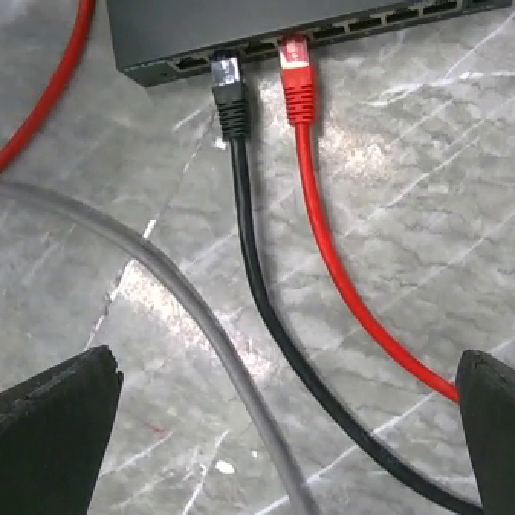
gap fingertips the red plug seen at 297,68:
138 mm
